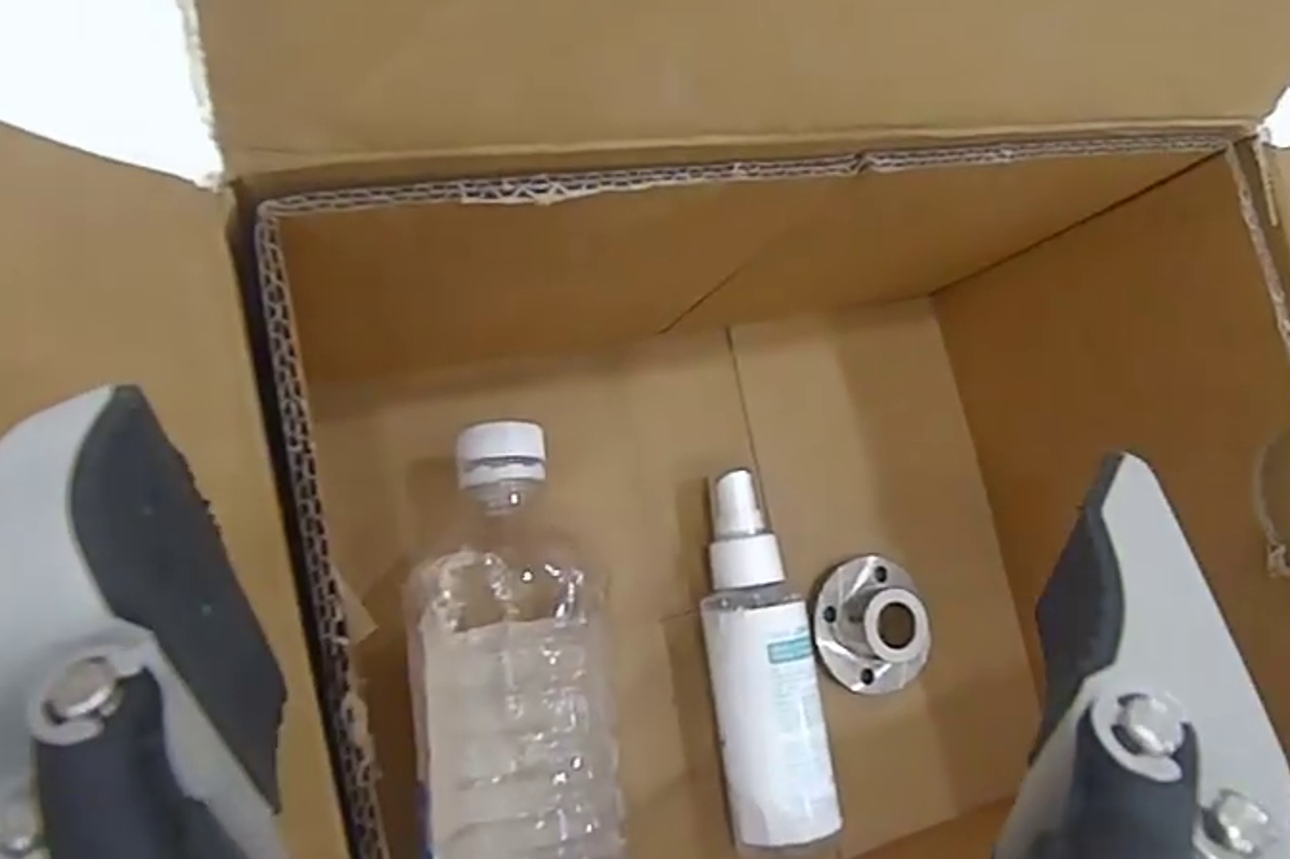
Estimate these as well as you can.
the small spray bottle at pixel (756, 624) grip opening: 3.7 cm.
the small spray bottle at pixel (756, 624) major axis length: 13.2 cm.
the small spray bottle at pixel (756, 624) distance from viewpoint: 32.0 cm.
